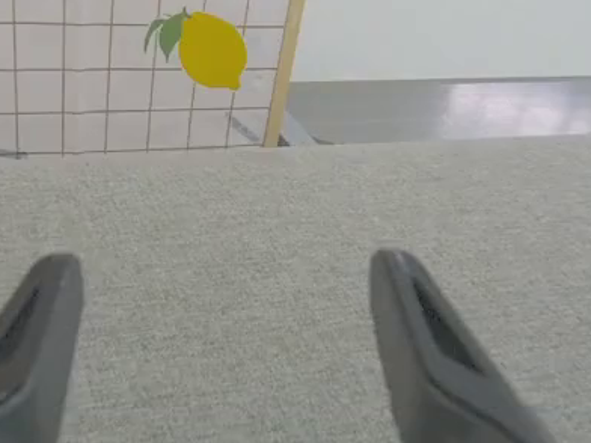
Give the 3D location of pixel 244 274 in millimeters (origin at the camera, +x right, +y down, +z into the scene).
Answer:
(-16, 17, 234)

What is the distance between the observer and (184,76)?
821 millimetres

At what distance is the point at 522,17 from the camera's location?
119.7cm

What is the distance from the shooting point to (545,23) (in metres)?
1.222

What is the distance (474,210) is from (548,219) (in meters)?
0.029

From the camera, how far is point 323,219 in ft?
0.901

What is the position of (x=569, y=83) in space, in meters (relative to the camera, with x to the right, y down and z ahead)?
(0.461, -0.236, 1.323)

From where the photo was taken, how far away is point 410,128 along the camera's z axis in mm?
1234

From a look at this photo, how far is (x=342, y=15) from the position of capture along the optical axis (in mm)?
1064

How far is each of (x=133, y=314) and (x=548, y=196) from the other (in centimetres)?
19.7

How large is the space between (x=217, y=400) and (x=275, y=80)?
0.715m

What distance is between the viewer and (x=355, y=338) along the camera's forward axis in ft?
0.707

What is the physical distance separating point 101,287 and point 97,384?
42 millimetres

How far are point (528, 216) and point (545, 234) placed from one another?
0.041 ft

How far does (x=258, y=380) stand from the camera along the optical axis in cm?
19.4

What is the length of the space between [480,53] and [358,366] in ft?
3.545

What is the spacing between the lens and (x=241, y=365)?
19.8cm

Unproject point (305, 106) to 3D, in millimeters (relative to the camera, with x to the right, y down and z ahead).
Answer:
(13, -176, 1129)
